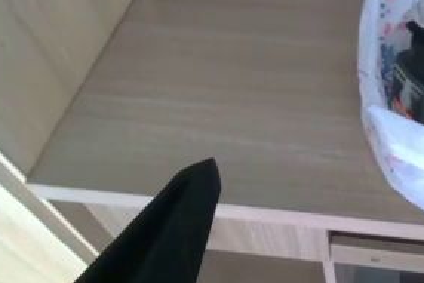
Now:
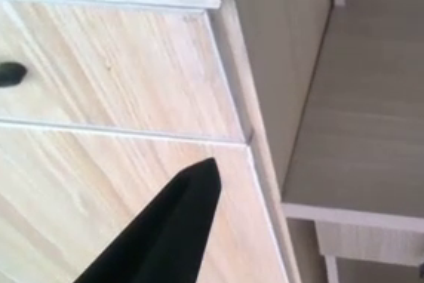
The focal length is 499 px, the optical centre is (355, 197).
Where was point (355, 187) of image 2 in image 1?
[99, 168]
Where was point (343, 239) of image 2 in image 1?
[121, 221]
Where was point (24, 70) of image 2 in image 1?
out of view
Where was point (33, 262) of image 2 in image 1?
out of view
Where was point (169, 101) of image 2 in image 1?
out of view
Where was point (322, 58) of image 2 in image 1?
[110, 45]
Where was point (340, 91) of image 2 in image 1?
[116, 76]
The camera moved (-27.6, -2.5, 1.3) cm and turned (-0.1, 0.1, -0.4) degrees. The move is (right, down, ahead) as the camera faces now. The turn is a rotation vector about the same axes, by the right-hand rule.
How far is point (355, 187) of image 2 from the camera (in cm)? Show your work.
In image 1: (99, 168)
Lens distortion: small
With the camera's turn undone = (99, 168) rotated by (0.1, -0.1, 0.4) degrees = (98, 165)
Disparity in x = 98 - 355 = -257 px
Pixels from centre = 98 - 355 = -257 px
Depth = (focal length * move right - pixels from centre * move ahead) / disparity = (499 * (-27.6) - (-257) * 1.3) / (-257) = (-13772.4 - (-334.1)) / (-257) = -13438.3 / (-257) = 52.3 cm
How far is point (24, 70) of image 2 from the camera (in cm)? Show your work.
In image 1: out of view, so can't triangulate
Depth: about 36.8 cm
